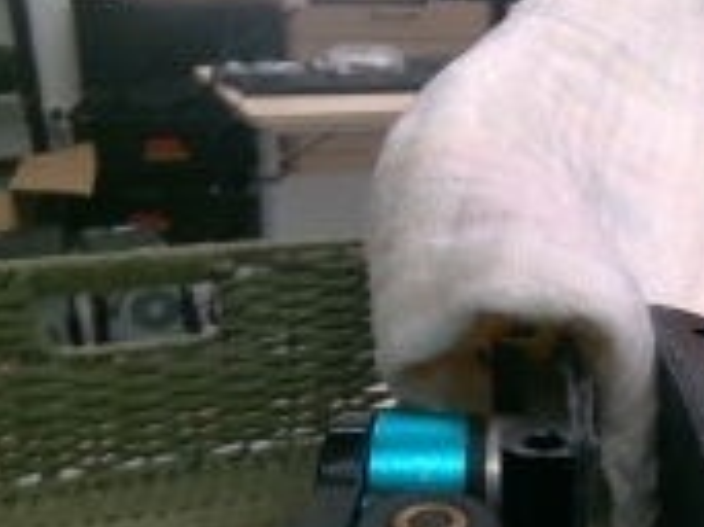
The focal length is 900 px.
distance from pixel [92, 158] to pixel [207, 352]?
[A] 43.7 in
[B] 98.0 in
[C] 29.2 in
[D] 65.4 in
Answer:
[B] 98.0 in
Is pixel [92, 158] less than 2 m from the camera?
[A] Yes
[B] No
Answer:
[B] No
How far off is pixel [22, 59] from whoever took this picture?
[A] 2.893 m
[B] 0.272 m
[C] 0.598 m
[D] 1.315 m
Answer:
[A] 2.893 m
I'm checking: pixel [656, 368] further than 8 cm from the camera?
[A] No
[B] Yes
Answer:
[B] Yes
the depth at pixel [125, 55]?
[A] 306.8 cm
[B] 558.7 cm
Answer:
[A] 306.8 cm
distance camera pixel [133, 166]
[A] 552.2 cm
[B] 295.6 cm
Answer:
[B] 295.6 cm
